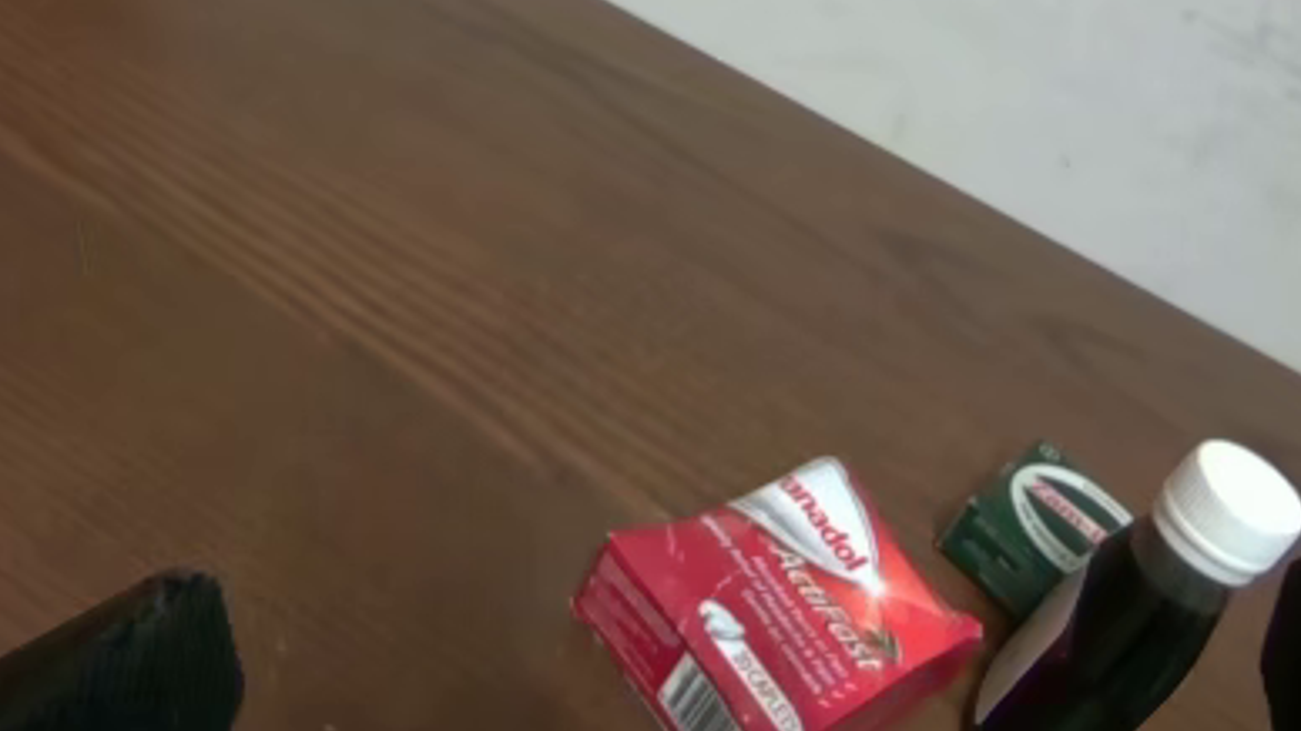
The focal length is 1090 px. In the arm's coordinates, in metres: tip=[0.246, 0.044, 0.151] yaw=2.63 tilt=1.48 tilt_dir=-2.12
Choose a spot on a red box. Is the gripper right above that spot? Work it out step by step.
Red box: pixel (769, 615)
Spot straight below the gripper: below the image
Offset right in the image ≈ 0.068 m
Offset up in the image ≈ 0.118 m
Image right, in the arm's axes = (cos(yaw), sin(yaw)) = (cos(2.63), sin(2.63)) = (-0.872, 0.490)
Image up, in the arm's axes = (-sin(yaw), cos(yaw)) = (-0.490, -0.872)
Move = offset right × image right + offset up × image up = 0.068 × (-0.872, 0.490) + 0.118 × (-0.490, -0.872) = (-0.117, -0.070) m
Target = tip + move = (0.246, 0.044) + (-0.117, -0.070) = (0.129, -0.026) m
Distance to move = √((-0.117)² + (-0.070)²) = 0.136 m
Lined up (within 0.02 m)? 0.136 ≥ 0.02, so no
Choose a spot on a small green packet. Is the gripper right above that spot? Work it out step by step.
Small green packet: pixel (1044, 518)
Spot straight below the gripper: below the image
Offset right in the image ≈ 0.174 m
Offset up in the image ≈ 0.197 m
Image right, in the arm's axes = (cos(yaw), sin(yaw)) = (cos(2.63), sin(2.63)) = (-0.872, 0.490)
Image up, in the arm's axes = (-sin(yaw), cos(yaw)) = (-0.490, -0.872)
Move = offset right × image right + offset up × image up = 0.174 × (-0.872, 0.490) + 0.197 × (-0.490, -0.872) = (-0.248, -0.087) m
Target = tip + move = (0.246, 0.044) + (-0.248, -0.087) = (-0.002, -0.043) m
Distance to move = √((-0.248)² + (-0.087)²) = 0.263 m
Lined up (within 0.02 m)? 0.263 ≥ 0.02, so no
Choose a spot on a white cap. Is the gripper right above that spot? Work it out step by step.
White cap: pixel (1232, 511)
Spot straight below the gripper: below the image
Offset right in the image ≈ 0.154 m
Offset up in the image ≈ 0.121 m
Image right, in the arm's axes = (cos(yaw), sin(yaw)) = (cos(2.63), sin(2.63)) = (-0.872, 0.490)
Image up, in the arm's axes = (-sin(yaw), cos(yaw)) = (-0.490, -0.872)
Move = offset right × image right + offset up × image up = 0.154 × (-0.872, 0.490) + 0.121 × (-0.490, -0.872) = (-0.194, -0.030) m
Target = tip + move = (0.246, 0.044) + (-0.194, -0.030) = (0.052, 0.014) m
Distance to move = √((-0.194)² + (-0.030)²) = 0.196 m
Lined up (within 0.02 m)? 0.196 ≥ 0.02, so no
